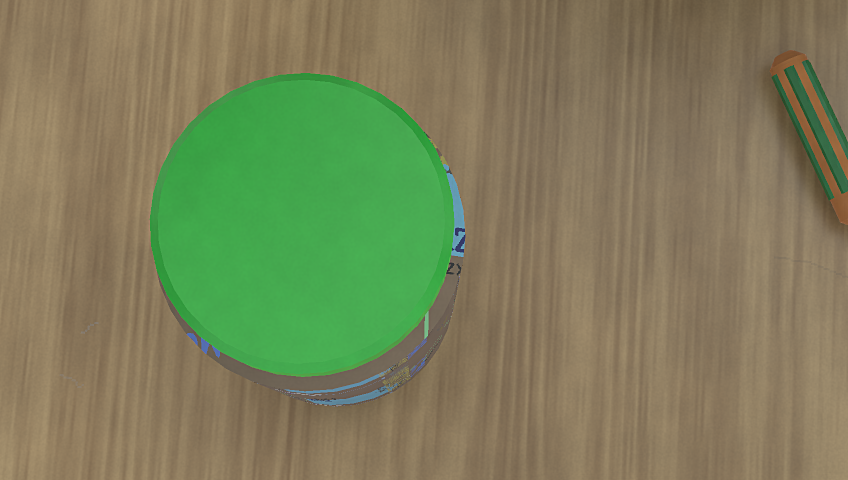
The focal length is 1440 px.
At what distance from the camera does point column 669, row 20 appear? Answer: 43.6 centimeters
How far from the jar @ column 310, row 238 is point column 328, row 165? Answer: 1.6 centimeters
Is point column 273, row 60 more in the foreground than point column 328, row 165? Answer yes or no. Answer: No
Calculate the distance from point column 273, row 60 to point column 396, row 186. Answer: 15.1 centimeters
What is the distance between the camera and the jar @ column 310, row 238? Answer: 29.4 centimeters
